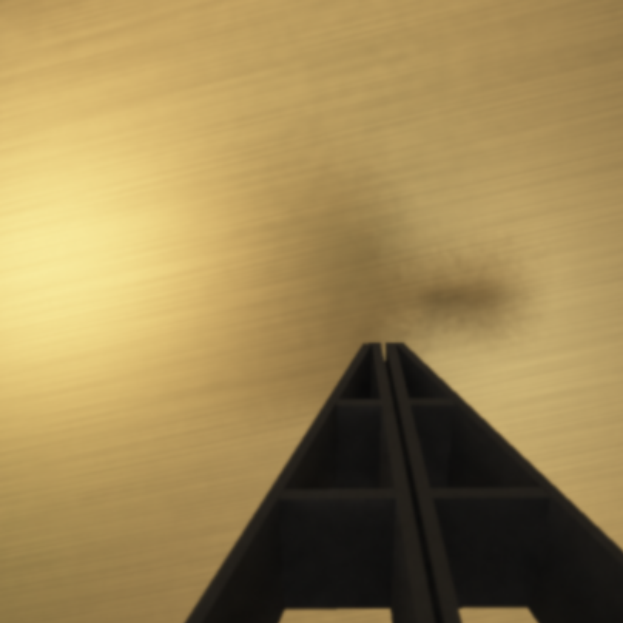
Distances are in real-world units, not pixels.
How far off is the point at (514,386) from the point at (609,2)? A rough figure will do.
Looks like 8 cm.
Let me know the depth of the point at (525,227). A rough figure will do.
13 cm from the camera.
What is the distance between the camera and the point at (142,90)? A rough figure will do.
Around 13 cm.
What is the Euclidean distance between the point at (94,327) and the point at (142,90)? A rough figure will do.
Around 5 cm.
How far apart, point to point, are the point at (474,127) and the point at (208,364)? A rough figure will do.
7 cm
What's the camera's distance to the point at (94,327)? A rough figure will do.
14 cm, roughly.
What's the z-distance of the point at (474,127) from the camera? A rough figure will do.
Its depth is about 13 cm.
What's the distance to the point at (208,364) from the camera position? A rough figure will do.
Roughly 14 cm from the viewpoint.
